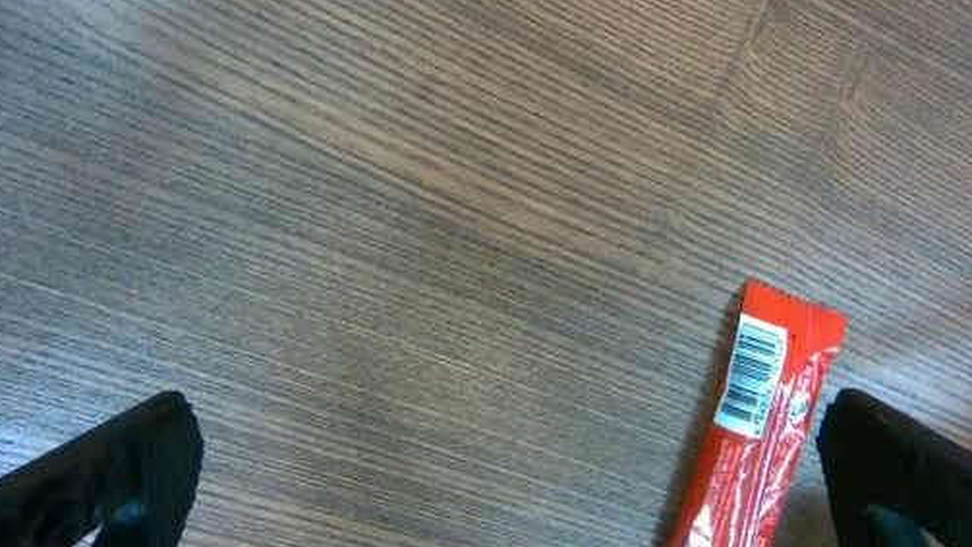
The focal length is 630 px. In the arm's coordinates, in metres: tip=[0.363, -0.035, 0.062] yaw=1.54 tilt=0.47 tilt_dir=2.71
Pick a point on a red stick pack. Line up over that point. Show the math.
Red stick pack: at (789, 337)
Where the gripper would land: (456, 323)
Error right in the image ≈ 0.097 m
Error up in the image ≈ -0.006 m
Image right, in the arm's axes = (cos(yaw), sin(yaw)) = (cos(1.54), sin(1.54)) = (0.031, 1.000)
Image up, in the arm's axes = (-sin(yaw), cos(yaw)) = (-1.000, 0.031)
Move = error right * image right + error up * image up = 0.097 * (0.031, 1.000) + (-0.006) * (-1.000, 0.031) = (0.009, 0.097) m
Target = tip + move = (0.363, -0.035) + (0.009, 0.097) = (0.372, 0.062) m
Length of the move = sqrt(0.009^2 + 0.097^2) = 0.097 m
Lined up before moving (within 0.02 m)? 0.097 >= 0.02, so no
